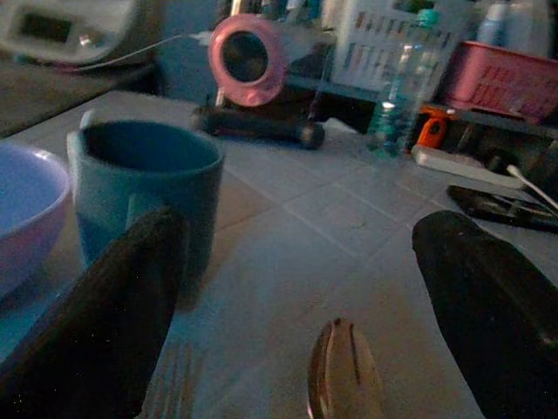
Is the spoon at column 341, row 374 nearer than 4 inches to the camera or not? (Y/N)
N
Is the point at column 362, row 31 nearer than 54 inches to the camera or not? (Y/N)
Y
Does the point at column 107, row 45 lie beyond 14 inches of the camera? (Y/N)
Y
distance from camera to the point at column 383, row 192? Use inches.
18.0
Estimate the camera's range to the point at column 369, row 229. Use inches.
13.9
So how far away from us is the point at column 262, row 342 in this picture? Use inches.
7.8
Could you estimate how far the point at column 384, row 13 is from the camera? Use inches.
23.1
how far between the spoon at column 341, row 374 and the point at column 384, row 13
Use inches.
23.7
